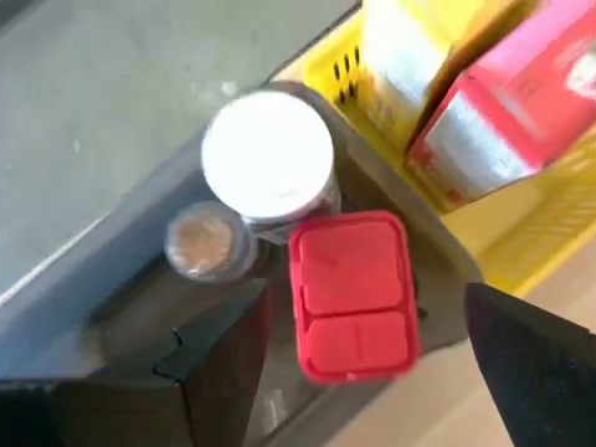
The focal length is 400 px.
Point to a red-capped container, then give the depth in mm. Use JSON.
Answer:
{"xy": [353, 292], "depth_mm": 159}

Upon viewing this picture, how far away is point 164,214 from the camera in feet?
0.76

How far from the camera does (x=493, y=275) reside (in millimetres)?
205

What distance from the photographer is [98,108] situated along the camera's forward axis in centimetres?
118.4

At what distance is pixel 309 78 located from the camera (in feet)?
0.68

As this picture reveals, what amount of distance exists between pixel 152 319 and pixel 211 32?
1112 millimetres

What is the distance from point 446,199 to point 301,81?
0.10 m

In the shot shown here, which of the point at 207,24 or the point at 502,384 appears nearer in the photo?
the point at 502,384

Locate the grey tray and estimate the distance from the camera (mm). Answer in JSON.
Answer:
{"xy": [82, 312], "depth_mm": 243}

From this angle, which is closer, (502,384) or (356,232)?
(502,384)

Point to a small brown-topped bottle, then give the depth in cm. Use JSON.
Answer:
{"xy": [206, 240], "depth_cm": 19.1}

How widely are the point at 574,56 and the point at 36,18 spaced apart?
151.0 cm

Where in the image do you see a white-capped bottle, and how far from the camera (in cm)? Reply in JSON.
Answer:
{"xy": [268, 153], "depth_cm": 14.0}

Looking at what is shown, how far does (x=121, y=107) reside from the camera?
3.861 ft

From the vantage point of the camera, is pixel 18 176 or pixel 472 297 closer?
pixel 472 297

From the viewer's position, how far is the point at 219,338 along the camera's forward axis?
2.86 inches

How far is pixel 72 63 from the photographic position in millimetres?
1209

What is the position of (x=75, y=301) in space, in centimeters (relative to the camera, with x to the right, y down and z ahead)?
(-12.6, 4.4, 23.7)

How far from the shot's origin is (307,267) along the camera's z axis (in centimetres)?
16.3

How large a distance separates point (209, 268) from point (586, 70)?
16.4 cm

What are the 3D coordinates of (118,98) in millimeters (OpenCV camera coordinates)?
(-504, -353, 1181)
